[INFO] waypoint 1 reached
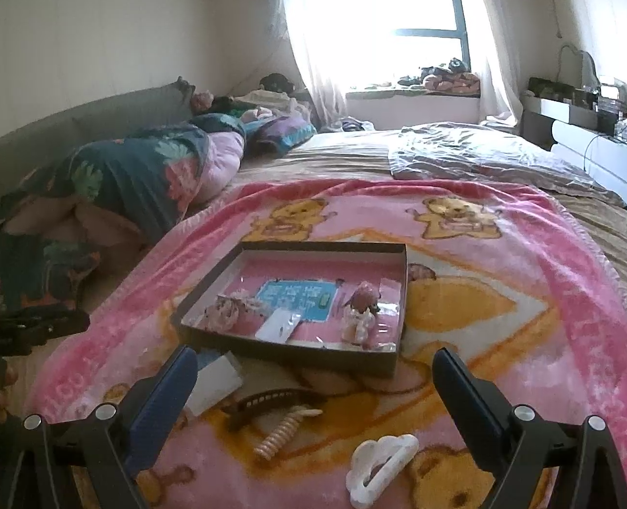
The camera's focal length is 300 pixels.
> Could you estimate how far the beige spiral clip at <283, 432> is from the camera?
24.0 centimeters
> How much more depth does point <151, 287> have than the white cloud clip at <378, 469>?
34.8 centimeters
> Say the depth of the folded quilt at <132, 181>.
58.2 centimeters
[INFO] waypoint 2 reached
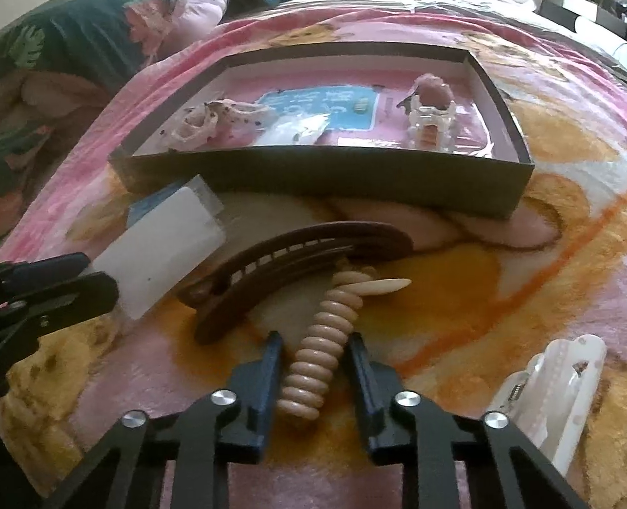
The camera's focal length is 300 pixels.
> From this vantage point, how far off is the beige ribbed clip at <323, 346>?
10.7 centimeters
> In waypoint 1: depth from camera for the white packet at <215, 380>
29.4 centimeters
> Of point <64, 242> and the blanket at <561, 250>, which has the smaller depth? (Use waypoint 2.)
the blanket at <561, 250>
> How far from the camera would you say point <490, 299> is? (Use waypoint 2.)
12.3 centimeters
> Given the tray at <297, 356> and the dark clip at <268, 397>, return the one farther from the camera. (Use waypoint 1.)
the tray
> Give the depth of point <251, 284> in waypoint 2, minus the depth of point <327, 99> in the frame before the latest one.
-240.6 centimeters
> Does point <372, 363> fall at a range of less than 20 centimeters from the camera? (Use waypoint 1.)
nope
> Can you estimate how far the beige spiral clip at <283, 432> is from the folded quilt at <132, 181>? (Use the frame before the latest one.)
61.5 centimeters
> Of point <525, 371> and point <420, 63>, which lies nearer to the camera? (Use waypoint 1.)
point <525, 371>
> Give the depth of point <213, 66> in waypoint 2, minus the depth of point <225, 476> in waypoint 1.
9.4 centimeters
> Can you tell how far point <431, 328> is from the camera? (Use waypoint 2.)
11.9 centimeters
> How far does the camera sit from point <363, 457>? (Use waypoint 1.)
19.9 centimeters
